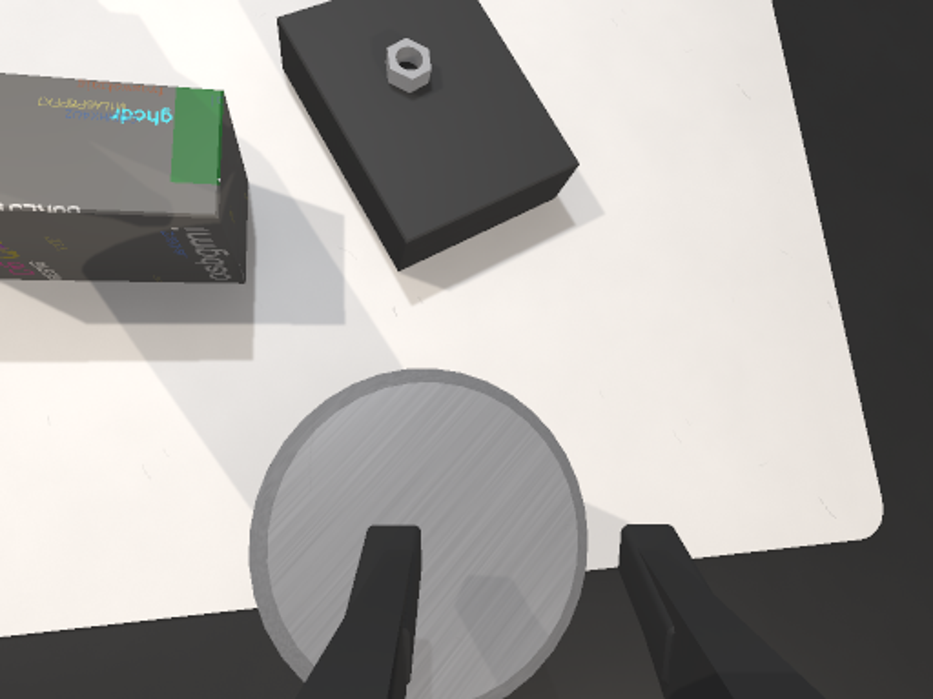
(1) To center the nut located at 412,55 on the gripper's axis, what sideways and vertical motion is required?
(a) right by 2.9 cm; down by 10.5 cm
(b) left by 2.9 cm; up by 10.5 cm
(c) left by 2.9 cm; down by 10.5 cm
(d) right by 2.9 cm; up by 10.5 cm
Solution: b
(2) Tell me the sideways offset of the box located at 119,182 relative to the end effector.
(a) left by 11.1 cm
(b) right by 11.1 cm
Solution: a
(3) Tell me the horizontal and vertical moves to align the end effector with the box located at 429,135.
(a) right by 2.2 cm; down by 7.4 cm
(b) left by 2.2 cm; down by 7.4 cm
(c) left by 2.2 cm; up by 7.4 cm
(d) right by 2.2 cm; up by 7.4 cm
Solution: c
